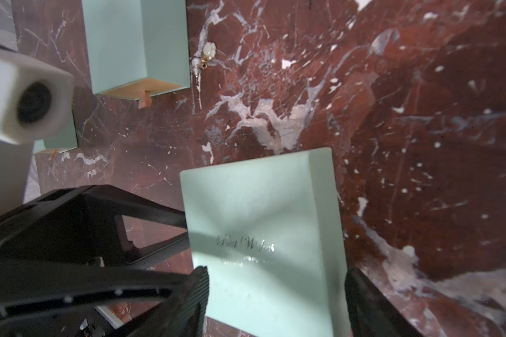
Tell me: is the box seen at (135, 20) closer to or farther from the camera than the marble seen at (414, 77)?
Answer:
Farther.
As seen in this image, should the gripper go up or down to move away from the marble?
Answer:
Down.
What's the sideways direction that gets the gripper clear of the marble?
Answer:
Left.
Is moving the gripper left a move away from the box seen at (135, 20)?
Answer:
No.
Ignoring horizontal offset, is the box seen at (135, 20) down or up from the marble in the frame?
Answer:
Up.
